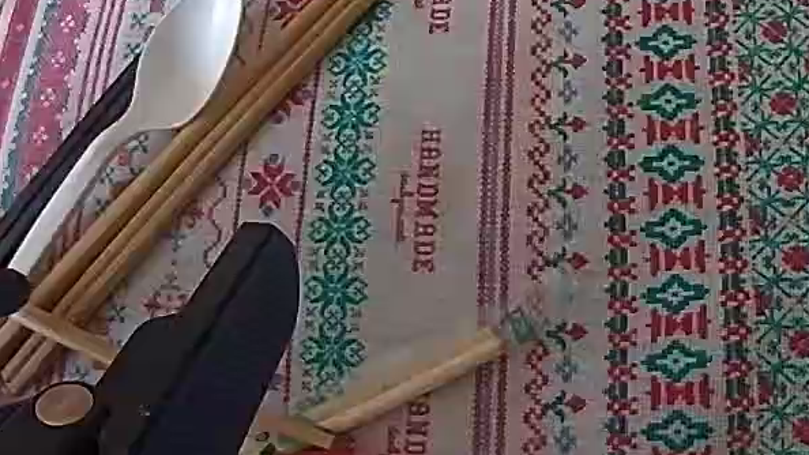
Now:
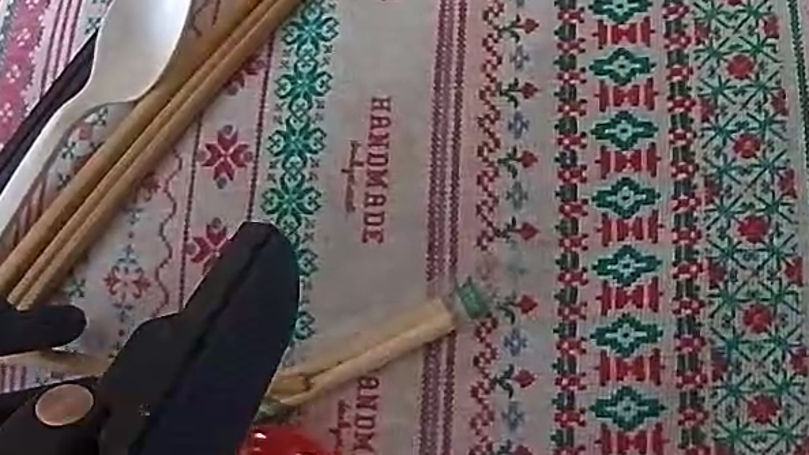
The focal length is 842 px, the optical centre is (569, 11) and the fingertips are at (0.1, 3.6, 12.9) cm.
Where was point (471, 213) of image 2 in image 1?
[522, 243]
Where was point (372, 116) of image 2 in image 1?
[422, 147]
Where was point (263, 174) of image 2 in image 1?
[310, 203]
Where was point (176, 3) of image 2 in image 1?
[221, 32]
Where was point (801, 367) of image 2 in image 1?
out of view
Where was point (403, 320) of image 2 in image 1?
[452, 347]
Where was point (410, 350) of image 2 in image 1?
[460, 376]
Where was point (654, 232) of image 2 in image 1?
[701, 261]
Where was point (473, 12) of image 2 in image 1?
[521, 47]
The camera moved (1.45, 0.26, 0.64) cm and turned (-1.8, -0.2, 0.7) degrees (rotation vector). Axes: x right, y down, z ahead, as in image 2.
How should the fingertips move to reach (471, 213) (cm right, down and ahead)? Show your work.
In image 1: (522, 243)
Lens distortion: small
Corrected for the turn = (522, 243) rotated by (1.8, 0.2, -0.7) degrees = (528, 215)
Shift in x = 528 - 471 = 57 px
Pixels from centre = 528 - 569 = -41 px
Depth = (focal length * move right - pixels from centre * move ahead) / shift = (842 * 1.45 - (-41) * 0.64) / 57 = (1220.9 - (-26.24)) / 57 = 1247.14 / 57 = 21.9 cm
Right of the camera ~ -2.6 cm
Down from the camera ~ 5.4 cm
Offset = (right, down, depth) - fingertips = (-2.6, 5.4, 21.9) - (0.1, 3.6, 12.9) = (-2.7, 1.8, 9.0) cm
Between the fingers? no
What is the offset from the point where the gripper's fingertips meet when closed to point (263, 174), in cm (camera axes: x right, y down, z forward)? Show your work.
In image 1: (310, 203)
Lens distortion: too large to triangulate
Depth ~ 22.5 cm
Right of the camera ~ -8.7 cm
Down from the camera ~ 4.6 cm
Offset = (right, down, depth) - fingertips = (-8.7, 4.6, 22.5) - (0.1, 3.6, 12.9) = (-8.8, 1.0, 9.6) cm
Between the fingers? no
